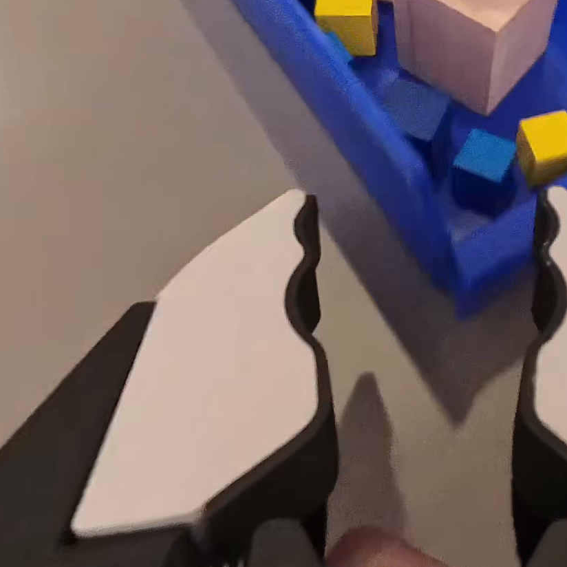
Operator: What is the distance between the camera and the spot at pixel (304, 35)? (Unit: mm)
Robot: 156
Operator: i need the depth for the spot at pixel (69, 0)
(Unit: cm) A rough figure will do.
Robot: 32
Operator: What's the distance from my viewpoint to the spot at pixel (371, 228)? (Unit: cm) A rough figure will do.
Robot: 22
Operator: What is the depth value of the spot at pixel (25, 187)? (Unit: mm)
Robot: 271
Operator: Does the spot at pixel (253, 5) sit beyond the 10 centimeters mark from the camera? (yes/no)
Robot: Yes
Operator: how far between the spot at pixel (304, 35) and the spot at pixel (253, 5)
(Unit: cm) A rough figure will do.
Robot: 7
